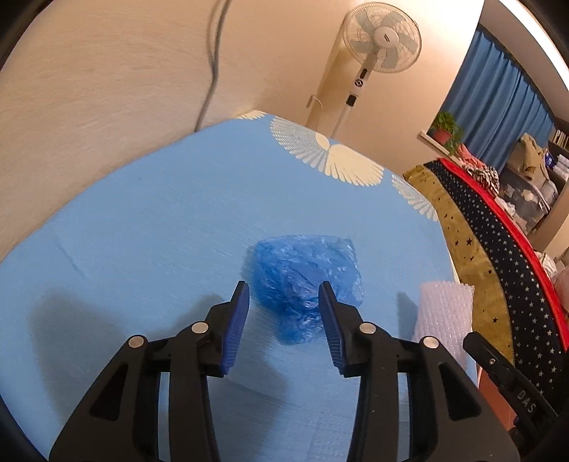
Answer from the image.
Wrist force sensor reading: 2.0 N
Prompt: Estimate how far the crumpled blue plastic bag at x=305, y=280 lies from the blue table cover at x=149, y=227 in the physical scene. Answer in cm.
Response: 12.9

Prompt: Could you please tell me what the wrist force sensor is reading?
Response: 2.0 N

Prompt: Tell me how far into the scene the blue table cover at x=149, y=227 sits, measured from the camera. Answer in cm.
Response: 15.3

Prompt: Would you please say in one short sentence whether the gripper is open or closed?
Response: The gripper is open.

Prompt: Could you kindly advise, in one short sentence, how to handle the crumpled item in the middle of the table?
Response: Please pinch a raised fold gently and lift it slowly, as it looks thin and flexible.

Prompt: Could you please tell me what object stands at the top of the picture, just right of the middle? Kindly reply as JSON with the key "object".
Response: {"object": "standing fan"}

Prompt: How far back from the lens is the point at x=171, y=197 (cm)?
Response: 18.4

